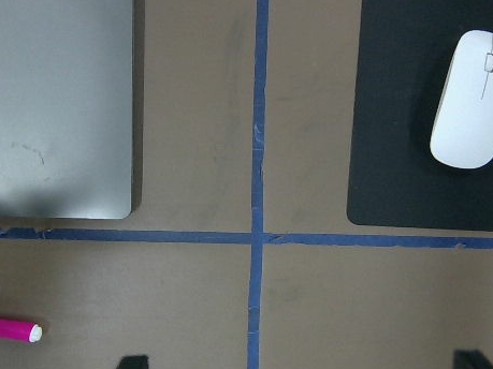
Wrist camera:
You point straight at the mouse after moving seventeen centimetres to the right and twelve centimetres up.
The mouse lies ahead of the gripper tips, along the gripper axis, by twenty-six centimetres.
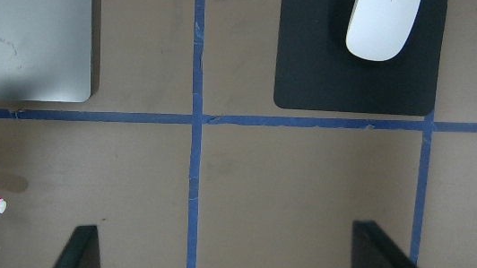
You point straight at the mouse after moving seventeen centimetres to the right and ten centimetres up.
The mouse lies ahead of the gripper tips, along the gripper axis, by twenty-five centimetres.
